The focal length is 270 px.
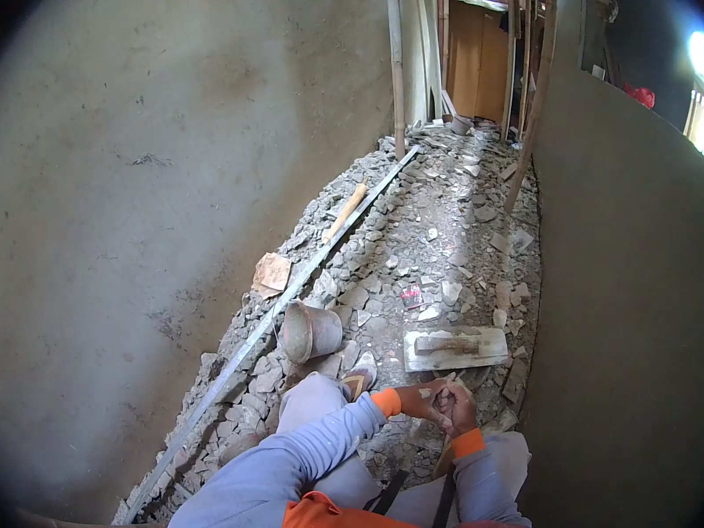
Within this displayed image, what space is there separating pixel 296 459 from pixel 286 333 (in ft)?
2.381

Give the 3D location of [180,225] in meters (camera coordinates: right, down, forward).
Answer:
(-0.563, -0.128, 0.755)

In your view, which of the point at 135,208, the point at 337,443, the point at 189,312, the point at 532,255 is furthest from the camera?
the point at 532,255

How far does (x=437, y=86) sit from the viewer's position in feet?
8.215

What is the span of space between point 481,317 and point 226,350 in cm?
113.3

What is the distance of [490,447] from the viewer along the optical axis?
42.0 cm

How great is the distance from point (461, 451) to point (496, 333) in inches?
24.22

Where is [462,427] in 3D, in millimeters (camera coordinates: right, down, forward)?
(204, 303, 404)

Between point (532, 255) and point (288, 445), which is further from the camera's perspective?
point (532, 255)

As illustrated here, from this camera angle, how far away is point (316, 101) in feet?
3.826

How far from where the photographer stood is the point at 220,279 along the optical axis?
0.988 meters

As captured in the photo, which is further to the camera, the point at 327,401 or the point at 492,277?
the point at 492,277

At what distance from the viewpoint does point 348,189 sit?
148.0 centimetres

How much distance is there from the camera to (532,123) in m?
1.129

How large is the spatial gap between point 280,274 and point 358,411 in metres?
0.862

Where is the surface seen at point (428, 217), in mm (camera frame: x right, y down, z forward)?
(422, -257, 1451)

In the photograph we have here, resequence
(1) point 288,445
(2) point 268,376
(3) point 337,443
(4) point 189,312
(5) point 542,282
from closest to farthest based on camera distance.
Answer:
(1) point 288,445, (3) point 337,443, (4) point 189,312, (2) point 268,376, (5) point 542,282

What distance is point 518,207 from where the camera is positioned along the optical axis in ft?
5.146

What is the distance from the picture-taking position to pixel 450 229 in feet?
4.597

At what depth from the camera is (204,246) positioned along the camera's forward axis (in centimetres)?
87.0

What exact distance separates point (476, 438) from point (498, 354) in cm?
55.8

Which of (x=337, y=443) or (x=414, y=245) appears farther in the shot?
(x=414, y=245)

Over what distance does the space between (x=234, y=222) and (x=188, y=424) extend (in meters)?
0.824
